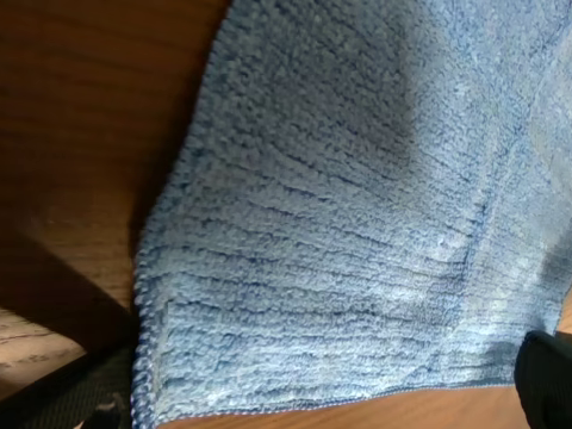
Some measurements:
> The cloth near (392, 204) right of the gripper?
Yes.
> How much approach distance remains between the fingertips and the cloth near (392, 204), in centimetres? Digits only.
6.0
